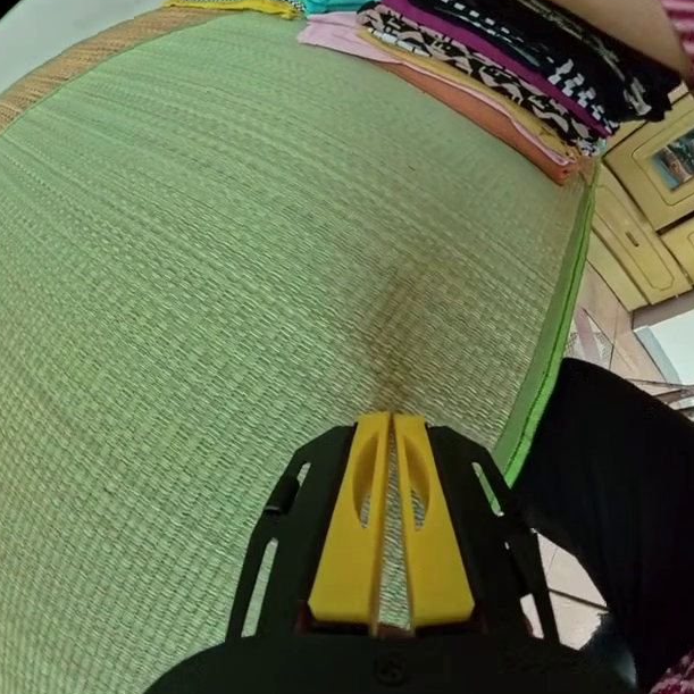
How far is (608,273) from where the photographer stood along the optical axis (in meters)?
1.849

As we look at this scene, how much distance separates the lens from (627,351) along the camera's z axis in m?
1.869

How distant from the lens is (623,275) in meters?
1.790

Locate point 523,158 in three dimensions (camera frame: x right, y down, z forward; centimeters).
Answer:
(34.9, -43.0, 57.2)

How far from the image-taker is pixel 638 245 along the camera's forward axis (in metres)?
1.552

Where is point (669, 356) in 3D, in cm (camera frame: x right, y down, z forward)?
(268.0, -13.0, 182.1)

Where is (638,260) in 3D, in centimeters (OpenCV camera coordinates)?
(196.0, -76.0, 162.5)

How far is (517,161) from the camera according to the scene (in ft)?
1.831

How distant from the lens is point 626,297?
1901mm

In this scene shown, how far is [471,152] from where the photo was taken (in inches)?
20.58

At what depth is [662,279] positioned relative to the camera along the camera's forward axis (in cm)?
158.9

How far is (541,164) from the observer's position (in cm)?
55.8
